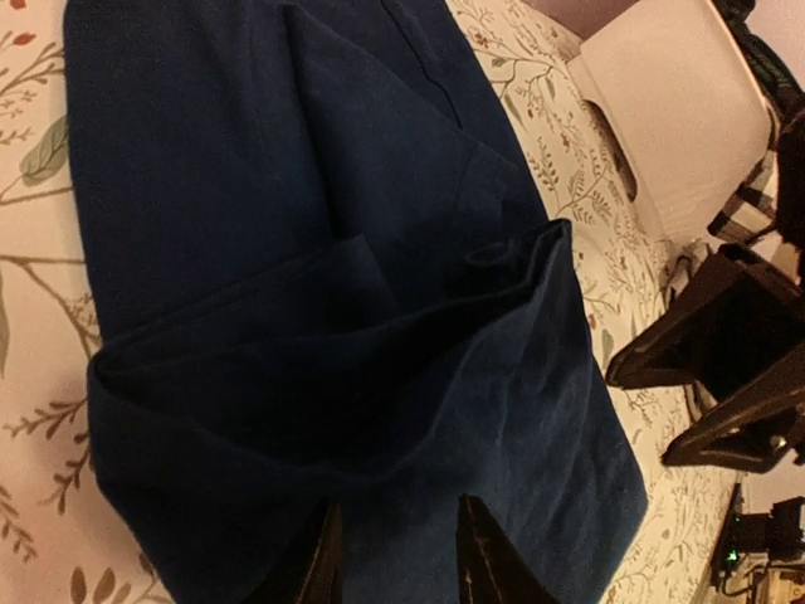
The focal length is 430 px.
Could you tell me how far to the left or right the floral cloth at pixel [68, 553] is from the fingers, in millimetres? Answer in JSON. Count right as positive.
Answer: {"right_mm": -93}
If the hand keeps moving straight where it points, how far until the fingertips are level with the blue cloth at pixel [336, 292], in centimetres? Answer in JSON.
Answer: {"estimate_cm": 6.6}
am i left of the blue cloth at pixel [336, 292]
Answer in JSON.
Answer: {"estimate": false}
